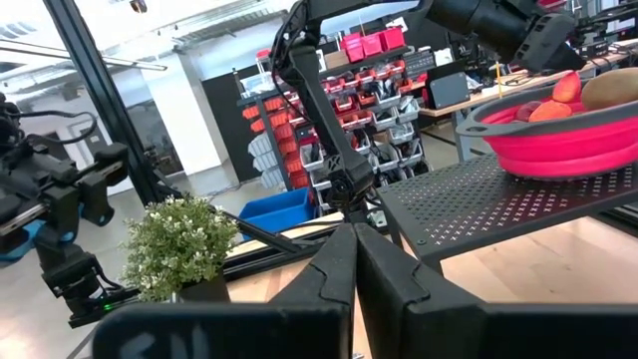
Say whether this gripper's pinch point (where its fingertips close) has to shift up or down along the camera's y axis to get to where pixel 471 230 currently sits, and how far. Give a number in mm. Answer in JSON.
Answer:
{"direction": "down", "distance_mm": 32}

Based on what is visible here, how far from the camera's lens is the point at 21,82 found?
161.25 inches

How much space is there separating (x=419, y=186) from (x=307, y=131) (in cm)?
203.8

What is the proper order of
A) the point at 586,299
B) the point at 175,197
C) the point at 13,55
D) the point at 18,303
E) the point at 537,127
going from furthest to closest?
the point at 13,55 > the point at 18,303 > the point at 175,197 > the point at 586,299 > the point at 537,127

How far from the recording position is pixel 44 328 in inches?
101.72

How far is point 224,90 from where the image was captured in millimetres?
4476

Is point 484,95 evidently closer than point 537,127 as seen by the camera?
No

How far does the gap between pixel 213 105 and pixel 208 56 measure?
2.739ft

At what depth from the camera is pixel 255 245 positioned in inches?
29.23

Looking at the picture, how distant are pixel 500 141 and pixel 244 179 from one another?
4555mm

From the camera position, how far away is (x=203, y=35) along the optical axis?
463.0cm

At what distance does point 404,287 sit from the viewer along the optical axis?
2.48 inches

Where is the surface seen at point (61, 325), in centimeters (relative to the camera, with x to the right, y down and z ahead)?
(-206.5, 115.3, 254.6)

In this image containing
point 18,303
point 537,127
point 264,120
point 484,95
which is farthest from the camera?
point 18,303

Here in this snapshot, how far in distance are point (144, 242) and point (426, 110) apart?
6.710 ft

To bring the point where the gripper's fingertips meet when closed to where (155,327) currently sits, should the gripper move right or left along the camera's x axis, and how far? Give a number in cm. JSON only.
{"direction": "left", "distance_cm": 2.9}

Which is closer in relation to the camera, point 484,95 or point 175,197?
point 175,197

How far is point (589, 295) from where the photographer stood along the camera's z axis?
370 mm

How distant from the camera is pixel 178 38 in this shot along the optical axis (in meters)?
4.596

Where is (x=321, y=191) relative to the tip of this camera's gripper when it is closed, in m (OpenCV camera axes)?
(-0.001, 0.062, 2.257)

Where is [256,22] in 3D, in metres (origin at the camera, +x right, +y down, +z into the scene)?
(-0.923, -2.304, 4.663)

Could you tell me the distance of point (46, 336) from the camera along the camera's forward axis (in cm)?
245.4

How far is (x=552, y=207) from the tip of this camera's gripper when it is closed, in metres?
0.304

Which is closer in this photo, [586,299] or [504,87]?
[586,299]

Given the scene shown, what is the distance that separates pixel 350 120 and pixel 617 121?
198.6 centimetres

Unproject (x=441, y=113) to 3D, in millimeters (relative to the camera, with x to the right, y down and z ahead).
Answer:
(780, -437, 2074)

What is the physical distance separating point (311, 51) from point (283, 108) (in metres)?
2.041
